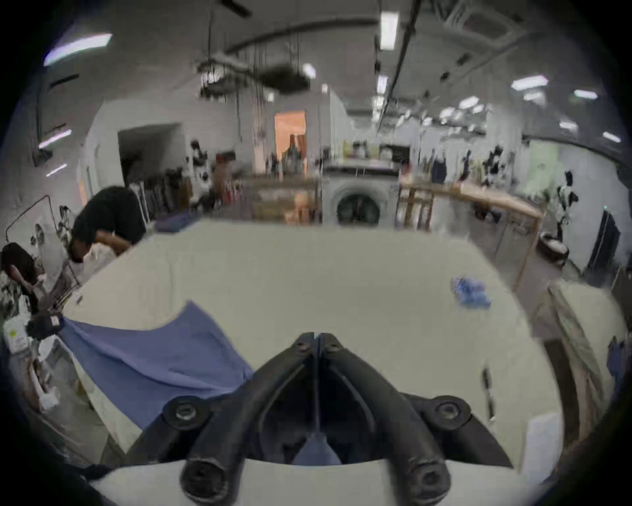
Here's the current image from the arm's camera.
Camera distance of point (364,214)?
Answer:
~148 cm
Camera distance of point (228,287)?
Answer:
~58 cm
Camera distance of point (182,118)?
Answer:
~332 cm
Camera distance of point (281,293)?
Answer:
~56 cm
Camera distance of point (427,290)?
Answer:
~53 cm
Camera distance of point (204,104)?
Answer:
~380 cm
